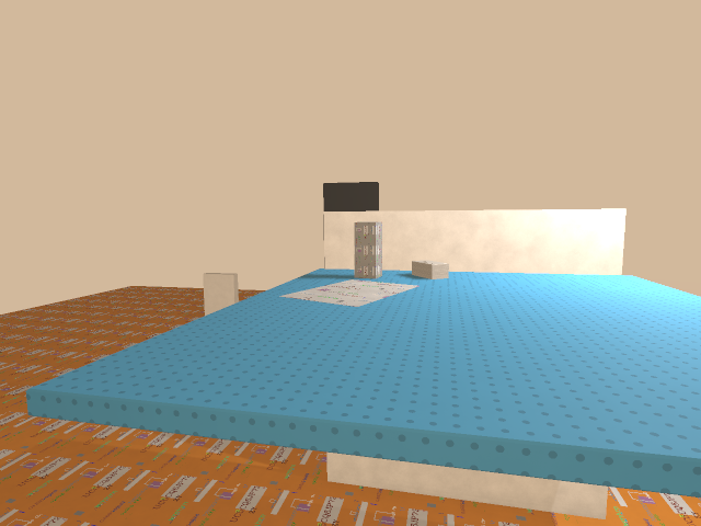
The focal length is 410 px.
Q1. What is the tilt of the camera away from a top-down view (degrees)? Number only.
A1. 84

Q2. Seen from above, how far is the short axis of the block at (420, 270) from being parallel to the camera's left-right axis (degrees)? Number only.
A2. 24

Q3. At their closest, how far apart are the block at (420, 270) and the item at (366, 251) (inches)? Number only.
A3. 3.8

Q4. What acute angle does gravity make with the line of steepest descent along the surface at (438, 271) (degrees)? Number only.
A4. 0

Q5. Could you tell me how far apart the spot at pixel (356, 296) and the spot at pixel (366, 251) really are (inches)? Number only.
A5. 11.3

